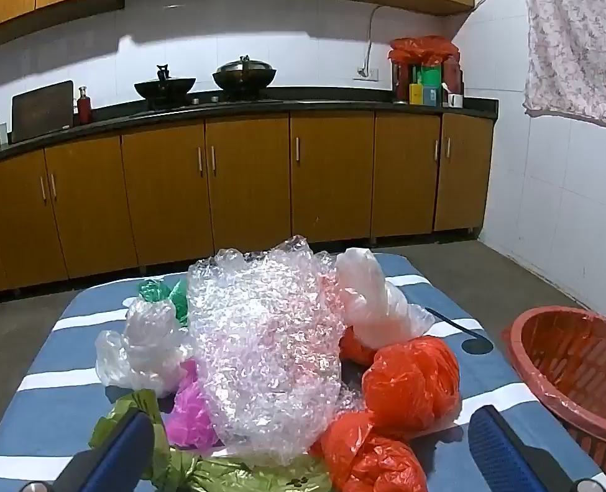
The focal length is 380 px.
How long would a straight line from the spot at <199, 437> to the spot at <471, 289> be?
A) 156 centimeters B) 277 centimeters C) 869 centimeters D) 491 centimeters
A
Camera distance of the spot at <199, 437>?
A) 25 centimeters B) 12 centimeters C) 8 centimeters D) 17 centimeters
A
How far is the spot at <175, 234> from where the picture was taken?
A) 172 centimeters B) 301 centimeters C) 98 centimeters
A
Determine whether the spot at <471, 289> is positioned farther from the camera than the spot at <281, 92>.
A) Yes B) No
B
distance from camera to the spot at <311, 376>?
A) 25 centimeters B) 14 centimeters
A
How far is the spot at <345, 357> from where the picture was taken?
A) 35 centimeters B) 20 centimeters
A
How far back from the lens is the spot at <411, 64>?
A) 209 centimeters B) 125 centimeters C) 590 centimeters D) 351 centimeters
A
